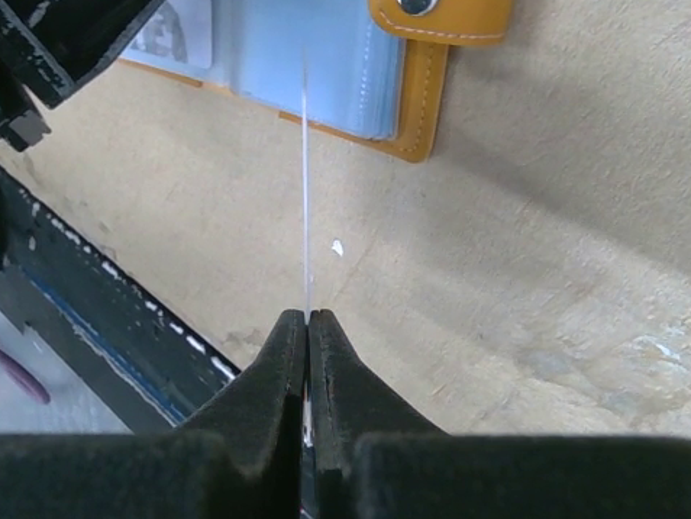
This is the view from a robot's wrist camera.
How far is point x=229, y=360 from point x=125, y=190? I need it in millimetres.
98 mm.
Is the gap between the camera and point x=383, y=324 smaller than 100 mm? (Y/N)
N.
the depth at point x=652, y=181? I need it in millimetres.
157 mm.
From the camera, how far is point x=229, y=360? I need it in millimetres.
305 mm.
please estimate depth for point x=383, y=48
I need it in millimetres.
177 mm.
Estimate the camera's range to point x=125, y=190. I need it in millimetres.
306 mm.
